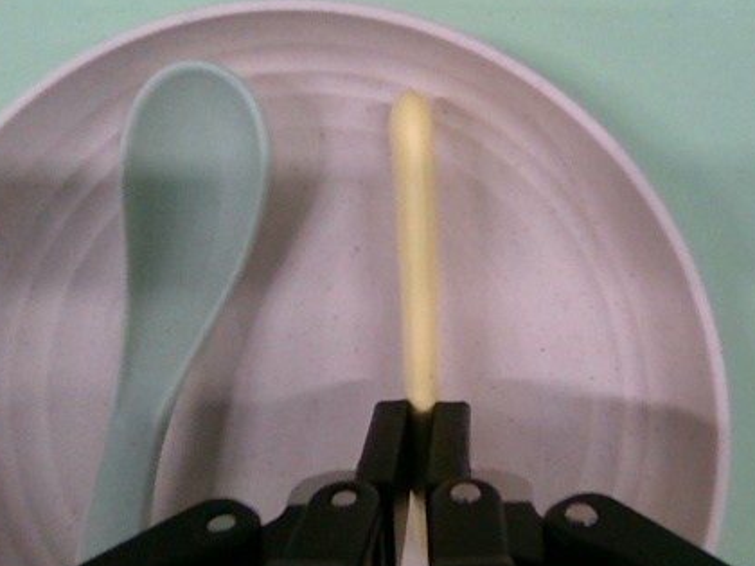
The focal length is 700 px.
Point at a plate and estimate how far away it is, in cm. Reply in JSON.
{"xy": [581, 345], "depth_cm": 18.0}
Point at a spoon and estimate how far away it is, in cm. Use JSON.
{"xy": [195, 148], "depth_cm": 16.9}
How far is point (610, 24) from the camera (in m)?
0.183
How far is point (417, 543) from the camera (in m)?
0.175
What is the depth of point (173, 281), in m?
0.169
